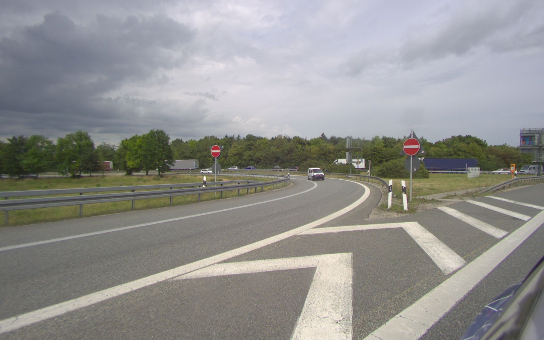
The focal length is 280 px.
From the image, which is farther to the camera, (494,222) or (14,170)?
(14,170)

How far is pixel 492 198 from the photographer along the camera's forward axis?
1328cm

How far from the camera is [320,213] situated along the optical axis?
924 cm

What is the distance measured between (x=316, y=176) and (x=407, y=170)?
47.8 feet

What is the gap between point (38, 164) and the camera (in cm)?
7621

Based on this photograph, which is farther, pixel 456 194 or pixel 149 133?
pixel 149 133

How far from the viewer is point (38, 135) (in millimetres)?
78554

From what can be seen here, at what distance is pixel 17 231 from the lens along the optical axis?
23.4 feet

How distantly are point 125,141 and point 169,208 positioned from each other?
75487 mm

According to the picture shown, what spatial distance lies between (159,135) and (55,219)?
7041 cm

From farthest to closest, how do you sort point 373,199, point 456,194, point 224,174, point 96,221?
point 224,174 > point 456,194 > point 373,199 > point 96,221

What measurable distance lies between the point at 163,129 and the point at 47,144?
3341 cm

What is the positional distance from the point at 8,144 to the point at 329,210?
99.1 meters

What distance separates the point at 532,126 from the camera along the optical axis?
2791 inches

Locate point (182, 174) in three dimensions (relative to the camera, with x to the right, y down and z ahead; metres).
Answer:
(-24.37, 2.15, 79.47)

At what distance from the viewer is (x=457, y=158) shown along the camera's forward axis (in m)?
72.3

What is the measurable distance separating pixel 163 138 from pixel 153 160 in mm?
6051

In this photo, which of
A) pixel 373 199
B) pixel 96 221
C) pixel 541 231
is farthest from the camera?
pixel 373 199

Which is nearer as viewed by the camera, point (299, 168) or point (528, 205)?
point (528, 205)

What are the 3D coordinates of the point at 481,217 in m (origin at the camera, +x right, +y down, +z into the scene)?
(6.27, 1.44, 8.26)

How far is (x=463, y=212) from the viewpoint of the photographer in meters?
9.20

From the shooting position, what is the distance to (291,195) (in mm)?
16467

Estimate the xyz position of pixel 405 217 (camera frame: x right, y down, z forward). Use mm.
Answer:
(4030, 1440, 8269)
